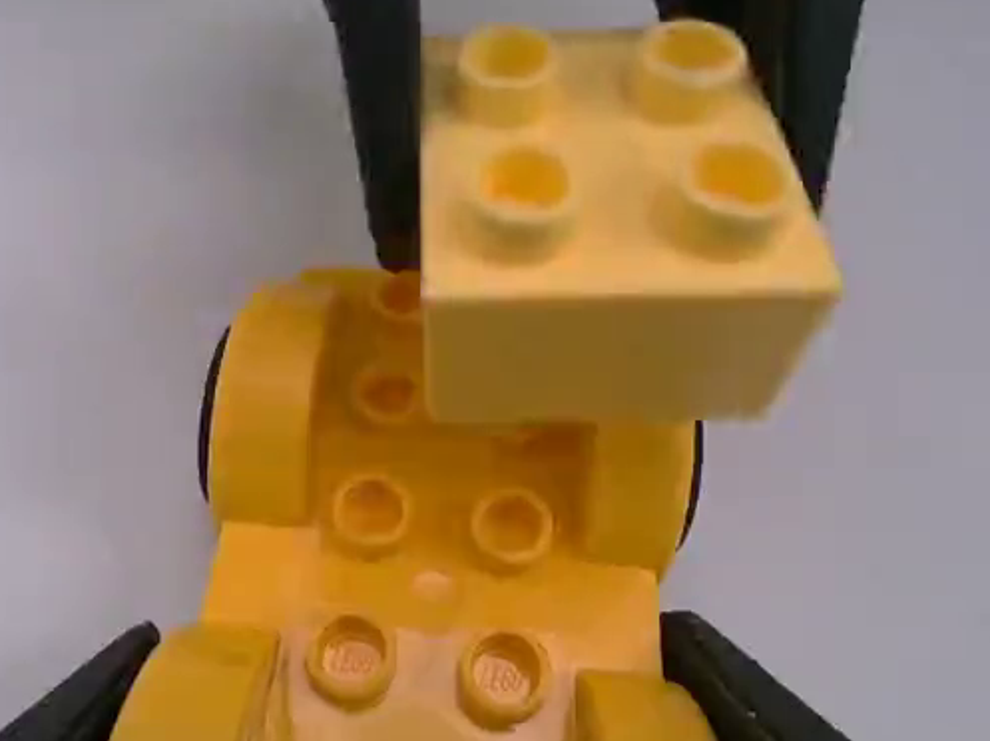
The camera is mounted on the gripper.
Check whether the width of the square yellow block is under 2 cm.
Answer:
Nope
